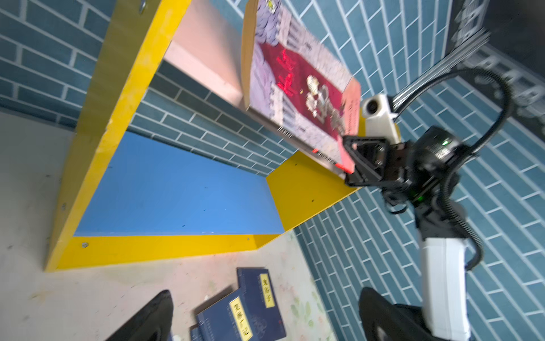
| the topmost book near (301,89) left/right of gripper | Right. |
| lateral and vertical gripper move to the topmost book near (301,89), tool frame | 4 centimeters to the right; 8 centimeters up. |
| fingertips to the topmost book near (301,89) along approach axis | 17 centimeters. |
